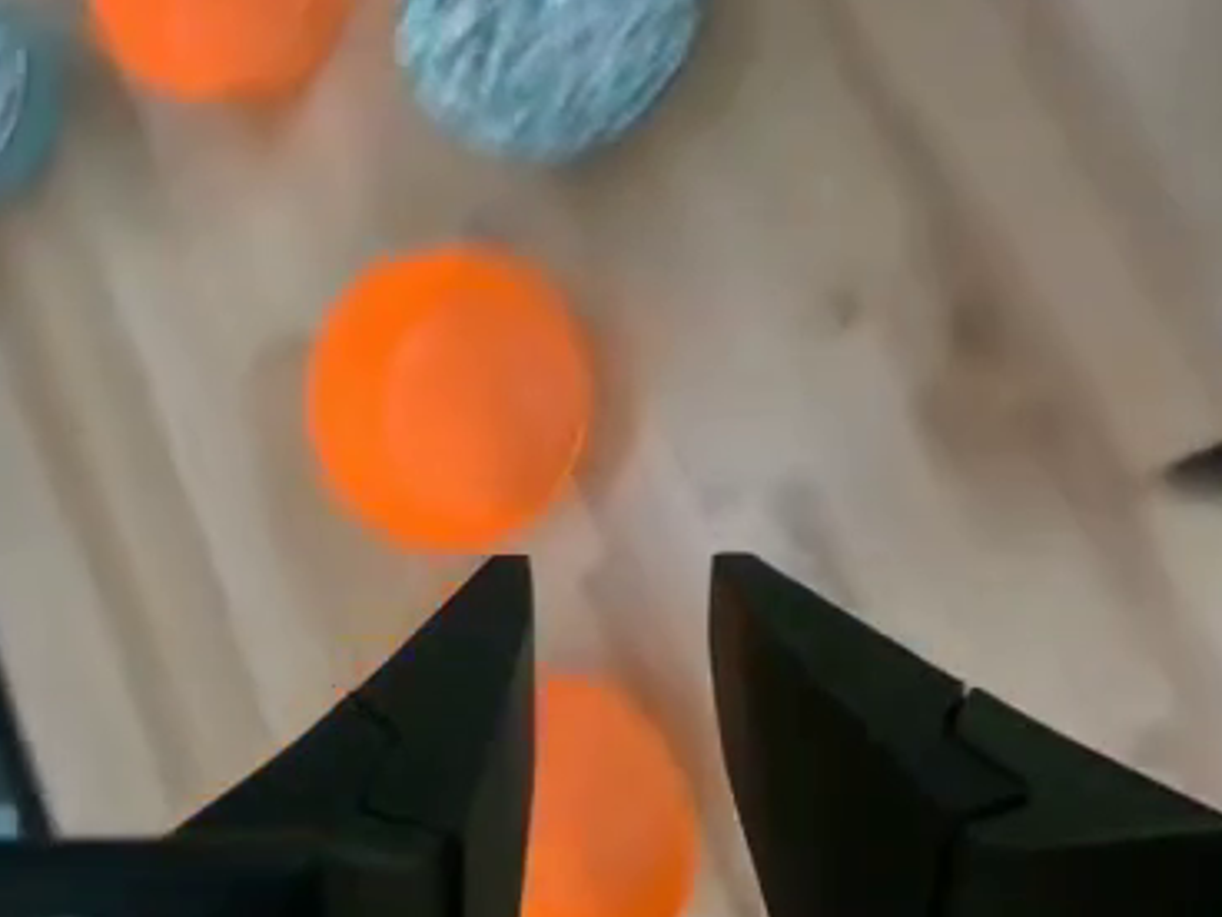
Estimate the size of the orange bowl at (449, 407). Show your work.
Real size ≈ 12.1 cm
Edges: (449, 250), (449, 549)
Apparent size = 549 - 250 = 299 px
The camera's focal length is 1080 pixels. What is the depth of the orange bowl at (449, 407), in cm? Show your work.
Distance from the camera = focal length * real size / apparent size = 1080 * 12.1 / 299 = 43.7 cm
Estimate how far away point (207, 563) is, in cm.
50.3
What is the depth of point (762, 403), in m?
0.42
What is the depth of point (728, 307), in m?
0.42
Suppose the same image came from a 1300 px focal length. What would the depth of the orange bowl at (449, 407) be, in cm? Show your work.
Distance from the camera = focal length * real size / apparent size = 1300 * 12.1 / 299 = 52.6 cm
